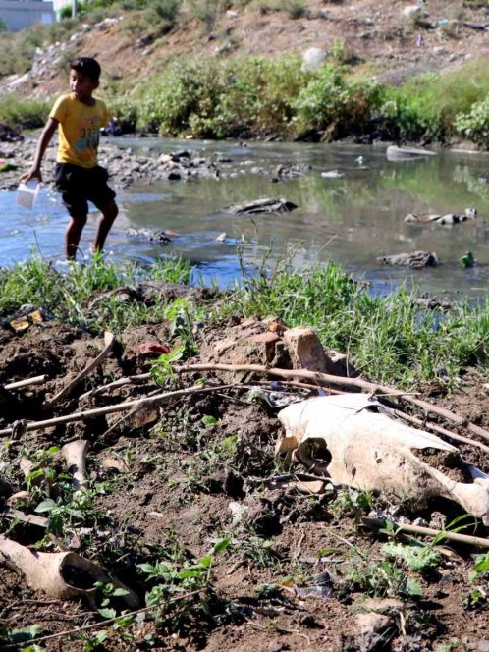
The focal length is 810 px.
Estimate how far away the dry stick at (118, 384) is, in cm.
348.0
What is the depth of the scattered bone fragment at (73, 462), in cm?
303.7
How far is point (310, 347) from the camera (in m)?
3.424
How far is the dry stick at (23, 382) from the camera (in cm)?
356.6
